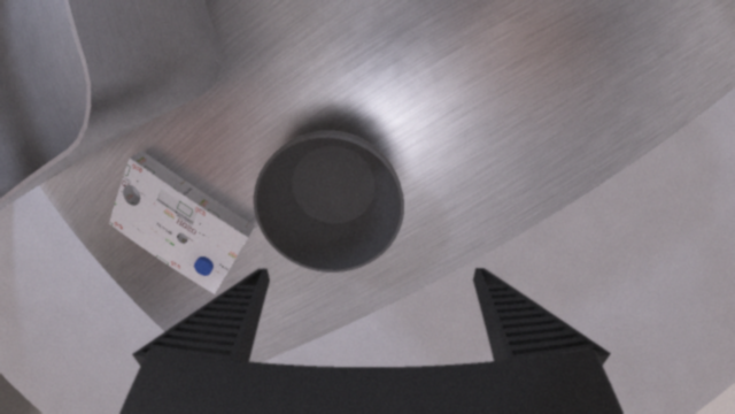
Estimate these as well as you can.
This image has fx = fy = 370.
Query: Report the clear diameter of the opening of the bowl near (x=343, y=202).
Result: Approx. 4.7 inches.
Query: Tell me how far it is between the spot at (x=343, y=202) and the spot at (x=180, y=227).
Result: Approx. 6.7 inches.
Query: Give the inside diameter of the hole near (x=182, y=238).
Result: Approx. 0.5 inches.
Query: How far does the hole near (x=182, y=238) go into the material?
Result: Approx. 0.4 inches.
